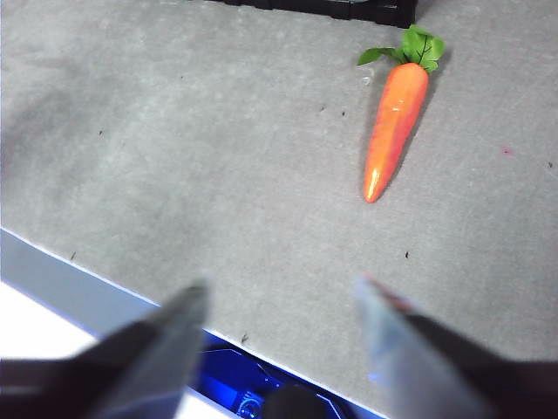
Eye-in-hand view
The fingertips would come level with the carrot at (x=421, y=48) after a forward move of 30.5 centimeters.
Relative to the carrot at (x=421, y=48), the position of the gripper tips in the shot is lower.
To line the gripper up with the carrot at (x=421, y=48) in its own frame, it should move 13.5 centimeters to the right and 7.8 centimeters up.
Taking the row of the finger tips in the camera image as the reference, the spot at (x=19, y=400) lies below it.
